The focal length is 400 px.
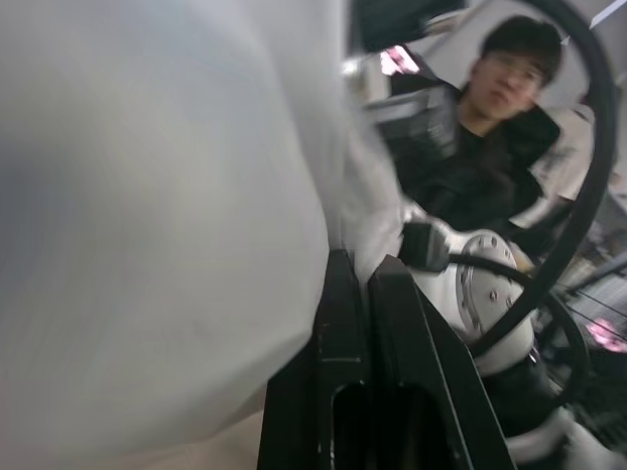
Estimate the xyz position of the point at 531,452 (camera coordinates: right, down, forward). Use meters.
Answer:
(0.123, 0.122, 0.219)

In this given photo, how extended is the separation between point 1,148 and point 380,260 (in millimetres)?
81

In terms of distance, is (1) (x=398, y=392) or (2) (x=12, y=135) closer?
(1) (x=398, y=392)

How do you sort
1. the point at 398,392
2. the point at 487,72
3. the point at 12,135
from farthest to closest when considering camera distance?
1. the point at 487,72
2. the point at 12,135
3. the point at 398,392

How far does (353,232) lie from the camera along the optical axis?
0.09 m

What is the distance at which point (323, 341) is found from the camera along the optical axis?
0.06 metres

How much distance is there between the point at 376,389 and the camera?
6.3 cm

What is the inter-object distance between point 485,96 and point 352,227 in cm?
96.0

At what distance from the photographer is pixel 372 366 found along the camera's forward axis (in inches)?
2.55

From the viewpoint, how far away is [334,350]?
61 mm

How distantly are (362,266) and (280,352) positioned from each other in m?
0.03

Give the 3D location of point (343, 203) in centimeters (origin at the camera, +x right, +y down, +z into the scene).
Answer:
(0.7, -0.7, 8.9)

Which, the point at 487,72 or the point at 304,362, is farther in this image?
the point at 487,72

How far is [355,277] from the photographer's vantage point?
0.247 feet

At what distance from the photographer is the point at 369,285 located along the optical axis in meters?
0.07

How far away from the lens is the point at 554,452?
0.724 ft

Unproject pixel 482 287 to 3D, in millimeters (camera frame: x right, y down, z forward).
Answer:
(85, 27, 198)

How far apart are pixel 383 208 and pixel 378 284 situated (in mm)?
26

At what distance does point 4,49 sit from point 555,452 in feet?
0.96

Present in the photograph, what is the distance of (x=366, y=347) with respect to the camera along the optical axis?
0.06m

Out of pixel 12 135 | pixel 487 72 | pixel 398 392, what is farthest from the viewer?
pixel 487 72

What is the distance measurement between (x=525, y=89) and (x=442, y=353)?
1.00 m
